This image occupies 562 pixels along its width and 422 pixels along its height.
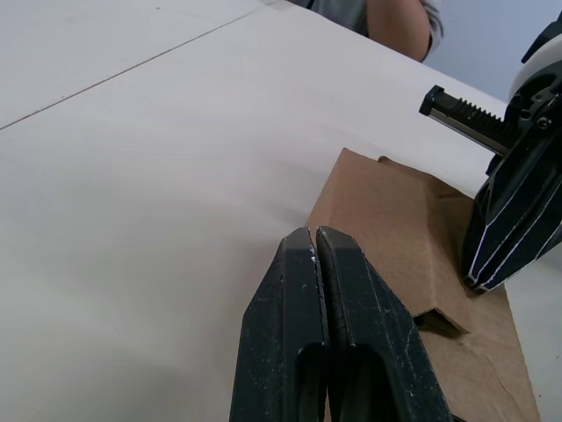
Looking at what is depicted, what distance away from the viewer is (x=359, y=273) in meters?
0.069

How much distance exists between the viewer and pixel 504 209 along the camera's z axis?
107mm

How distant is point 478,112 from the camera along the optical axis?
15.5 centimetres

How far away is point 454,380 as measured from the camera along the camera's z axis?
8.7cm

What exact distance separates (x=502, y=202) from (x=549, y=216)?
0.043 ft

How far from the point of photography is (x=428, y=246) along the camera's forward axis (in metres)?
0.109

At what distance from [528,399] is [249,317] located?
78 millimetres

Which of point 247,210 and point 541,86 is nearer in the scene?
point 541,86

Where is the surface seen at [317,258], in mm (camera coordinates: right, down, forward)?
(8, 11, 77)

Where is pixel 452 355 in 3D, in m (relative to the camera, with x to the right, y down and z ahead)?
(0.046, 0.039, 0.091)

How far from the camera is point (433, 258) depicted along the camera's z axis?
0.106 m

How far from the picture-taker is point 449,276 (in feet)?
0.345

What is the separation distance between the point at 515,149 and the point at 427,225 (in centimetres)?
4.2

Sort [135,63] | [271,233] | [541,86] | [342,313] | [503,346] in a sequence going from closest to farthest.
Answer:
1. [342,313]
2. [503,346]
3. [541,86]
4. [271,233]
5. [135,63]

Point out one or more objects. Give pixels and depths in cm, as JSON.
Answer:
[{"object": "box", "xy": [385, 221], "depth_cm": 11.8}]

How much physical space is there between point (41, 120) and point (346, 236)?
0.203m

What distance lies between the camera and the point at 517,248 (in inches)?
4.02

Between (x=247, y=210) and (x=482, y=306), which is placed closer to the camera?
(x=482, y=306)
